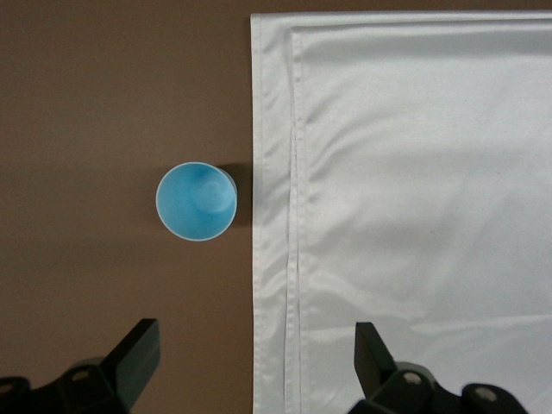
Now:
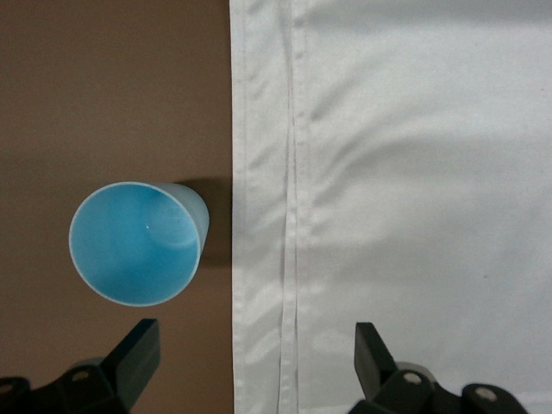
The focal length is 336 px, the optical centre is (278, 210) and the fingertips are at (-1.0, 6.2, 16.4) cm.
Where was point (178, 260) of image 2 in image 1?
[216, 219]
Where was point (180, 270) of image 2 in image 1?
[216, 225]
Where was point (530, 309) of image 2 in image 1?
[465, 256]
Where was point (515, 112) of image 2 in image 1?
[447, 116]
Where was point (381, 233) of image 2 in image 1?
[357, 201]
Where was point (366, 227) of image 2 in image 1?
[346, 197]
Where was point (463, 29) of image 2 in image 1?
[409, 60]
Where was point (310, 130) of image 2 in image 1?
[305, 130]
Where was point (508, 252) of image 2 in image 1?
[447, 215]
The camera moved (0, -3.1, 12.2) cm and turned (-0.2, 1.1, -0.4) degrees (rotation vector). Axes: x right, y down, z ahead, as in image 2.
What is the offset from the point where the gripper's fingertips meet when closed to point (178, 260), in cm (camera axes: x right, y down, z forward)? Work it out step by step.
In image 1: (216, 219)
Lens distortion: small
With the camera's turn undone = (216, 219) rotated by (0.2, -1.1, 0.4) degrees = (209, 217)
Parallax in y = 217 - 260 = -43 px
Pixels from centre = 217 - 210 = 7 px
Depth = (focal length · move down - pixels from centre · move ahead) / parallax = (336 · (-3.1) - 7 · 12.2) / (-43) = (-1041.6 - 85.4) / (-43) = -1127 / (-43) = 26.2 cm
Right of the camera = (x - centre x) · depth / focal length = (178 - 278) · 26.2 / 336 = -7.8 cm
Down from the camera = (y - centre y) · depth / focal length = (260 - 210) · 26.2 / 336 = 3.9 cm
Offset = (right, down, depth) - fingertips = (-7.8, 3.9, 26.2) - (-1.0, 6.2, 16.4) = (-6.8, -2.3, 9.8) cm
Would closing now pinch that exact spot? no
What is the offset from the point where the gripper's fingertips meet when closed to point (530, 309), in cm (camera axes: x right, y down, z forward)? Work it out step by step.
In image 1: (465, 256)
Lens distortion: small
With the camera's turn undone = (465, 256) rotated by (0.2, -1.1, 0.4) degrees = (456, 256)
Parallax in x = 456 - 530 = -74 px
Pixels from centre = 456 - 278 = 178 px
Depth = (focal length · move right - pixels from centre · move ahead) / parallax = (336 · 0 - 178 · 12.2) / (-74) = (0 - 2171.6) / (-74) = -2171.6 / (-74) = 29.3 cm
Right of the camera ≈ 22.3 cm
Down from the camera ≈ 8.7 cm
Offset = (right, down, depth) - fingertips = (22.3, 8.7, 29.3) - (-1.0, 6.2, 16.4) = (23.3, 2.5, 12.9) cm
Would closing now pinch that exact spot? no
